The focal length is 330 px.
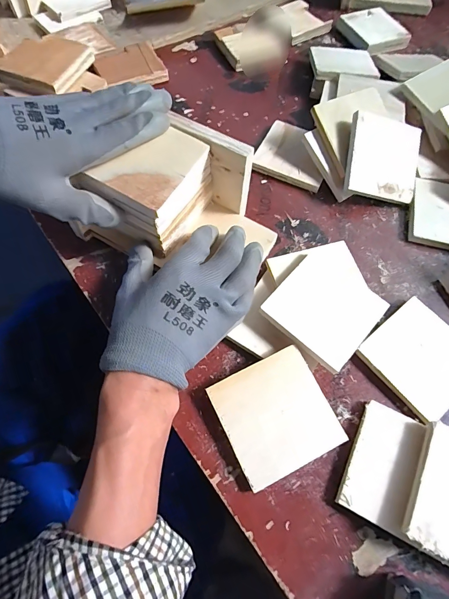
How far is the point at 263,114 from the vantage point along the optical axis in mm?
465

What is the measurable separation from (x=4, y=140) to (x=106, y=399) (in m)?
0.203

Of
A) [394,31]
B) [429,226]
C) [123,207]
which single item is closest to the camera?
[123,207]

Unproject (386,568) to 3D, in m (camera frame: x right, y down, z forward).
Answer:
(0.125, 0.208, 0.258)

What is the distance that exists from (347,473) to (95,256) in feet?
1.045

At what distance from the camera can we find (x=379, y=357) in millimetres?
316

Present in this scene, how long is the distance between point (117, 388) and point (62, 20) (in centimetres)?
59.8

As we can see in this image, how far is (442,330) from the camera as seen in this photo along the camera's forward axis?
32.9 centimetres

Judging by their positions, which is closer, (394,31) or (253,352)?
(253,352)

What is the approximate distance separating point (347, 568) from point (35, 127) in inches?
16.32

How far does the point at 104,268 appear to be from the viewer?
1.159 ft

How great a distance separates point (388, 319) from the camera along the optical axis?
0.332m

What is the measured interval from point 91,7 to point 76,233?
44.4 centimetres

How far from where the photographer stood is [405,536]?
0.805 feet

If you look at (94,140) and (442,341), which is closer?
(94,140)

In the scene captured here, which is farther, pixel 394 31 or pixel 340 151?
pixel 394 31

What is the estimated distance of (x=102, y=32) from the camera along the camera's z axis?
0.517m

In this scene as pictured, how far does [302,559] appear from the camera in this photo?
0.259m

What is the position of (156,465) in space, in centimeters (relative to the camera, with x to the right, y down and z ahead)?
(-5.1, 12.6, 25.2)

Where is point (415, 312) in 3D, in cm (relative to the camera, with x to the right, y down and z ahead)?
(19.2, 1.3, 33.5)

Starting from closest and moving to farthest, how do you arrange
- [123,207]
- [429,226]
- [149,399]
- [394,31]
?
[149,399] < [123,207] < [429,226] < [394,31]

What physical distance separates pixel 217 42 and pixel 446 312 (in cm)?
52.2

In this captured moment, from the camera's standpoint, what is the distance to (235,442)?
11.00 inches
